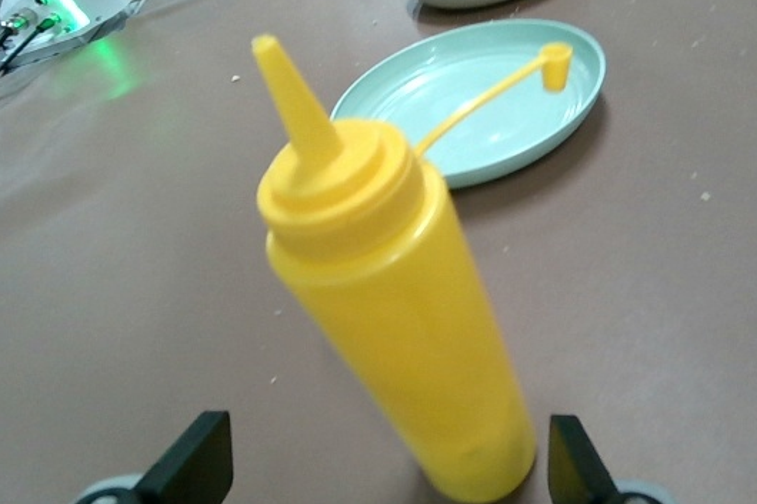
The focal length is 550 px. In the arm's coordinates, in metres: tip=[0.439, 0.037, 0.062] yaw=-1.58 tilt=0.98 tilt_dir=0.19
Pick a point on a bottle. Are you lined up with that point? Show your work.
Bottle: pixel (387, 309)
Going straight down, the gripper lands at: (395, 427)
Offset right in the image ≈ 0.016 m
Offset up in the image ≈ 0.000 m
Image right, in the arm's axes = (cos(yaw), sin(yaw)) = (cos(-1.58), sin(-1.58)) = (-0.009, -1.000)
Image up, in the arm's axes = (-sin(yaw), cos(yaw)) = (1.000, -0.009)
Move = offset right × image right + offset up × image up = 0.016 × (-0.009, -1.000) + 0.000 × (1.000, -0.009) = (0.000, -0.016) m
Target = tip + move = (0.439, 0.037) + (0.000, -0.016) = (0.439, 0.021) m
Length of the move = √(0.000² + (-0.016)²) = 0.016 m
Lined up (within 0.02 m)? 0.016 < 0.02, so yes
